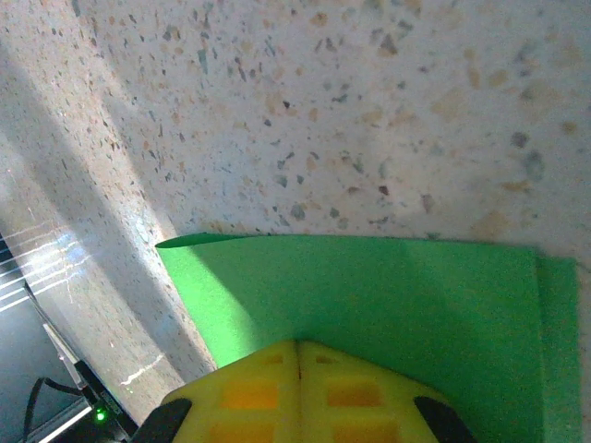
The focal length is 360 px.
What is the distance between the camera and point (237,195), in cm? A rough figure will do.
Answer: approx. 8 cm
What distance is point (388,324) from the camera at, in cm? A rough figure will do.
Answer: approx. 7 cm
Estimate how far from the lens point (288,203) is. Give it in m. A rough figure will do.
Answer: approx. 0.07 m
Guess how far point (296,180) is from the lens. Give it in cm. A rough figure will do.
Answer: approx. 7 cm
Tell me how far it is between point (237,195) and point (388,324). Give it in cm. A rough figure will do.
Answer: approx. 4 cm
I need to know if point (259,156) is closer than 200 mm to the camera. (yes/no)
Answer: yes
